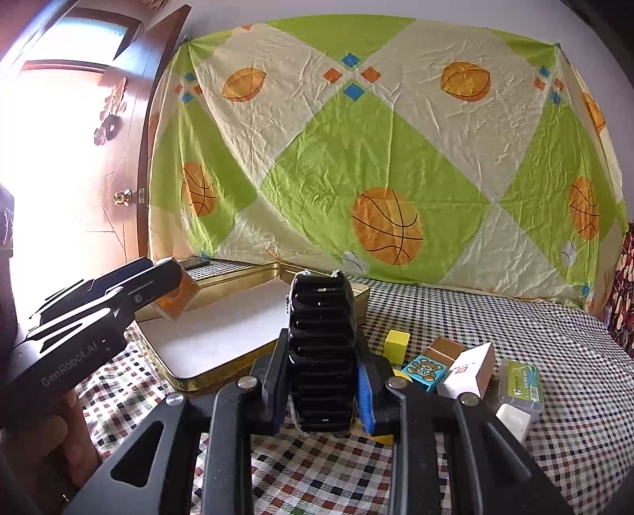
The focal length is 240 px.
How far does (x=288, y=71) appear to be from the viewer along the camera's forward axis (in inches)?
17.94

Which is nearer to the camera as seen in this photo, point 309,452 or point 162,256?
point 309,452

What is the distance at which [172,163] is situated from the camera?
619mm

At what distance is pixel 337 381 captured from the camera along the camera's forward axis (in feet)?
0.301

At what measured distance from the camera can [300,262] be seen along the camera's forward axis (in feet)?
1.974

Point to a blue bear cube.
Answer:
(424, 372)

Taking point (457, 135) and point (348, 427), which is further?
point (457, 135)

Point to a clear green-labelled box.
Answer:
(521,382)

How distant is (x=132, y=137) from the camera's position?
0.602 metres

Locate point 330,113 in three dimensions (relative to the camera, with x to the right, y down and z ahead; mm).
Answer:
(23, -358, 462)

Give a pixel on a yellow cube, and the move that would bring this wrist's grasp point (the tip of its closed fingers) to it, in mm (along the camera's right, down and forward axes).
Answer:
(397, 346), offset (82, 42, 115)

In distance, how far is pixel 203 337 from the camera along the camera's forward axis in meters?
0.263

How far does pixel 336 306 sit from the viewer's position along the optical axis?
9.7 centimetres

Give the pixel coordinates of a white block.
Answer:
(513, 422)

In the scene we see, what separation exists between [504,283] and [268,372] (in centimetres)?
56.0

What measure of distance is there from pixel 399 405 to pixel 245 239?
0.604 metres

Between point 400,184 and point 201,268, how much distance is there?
514 millimetres

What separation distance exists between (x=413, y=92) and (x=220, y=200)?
553mm

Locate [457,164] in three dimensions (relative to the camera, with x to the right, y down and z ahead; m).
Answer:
(0.288, -0.226, 0.414)

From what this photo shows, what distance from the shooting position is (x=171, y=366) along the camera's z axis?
0.199 m

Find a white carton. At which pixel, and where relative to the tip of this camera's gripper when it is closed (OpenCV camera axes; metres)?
[470,370], offset (0.129, 0.049, 0.040)

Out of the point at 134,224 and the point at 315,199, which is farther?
the point at 134,224

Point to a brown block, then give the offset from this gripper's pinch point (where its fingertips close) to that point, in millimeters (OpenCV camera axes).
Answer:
(446, 351), offset (143, 53, 112)
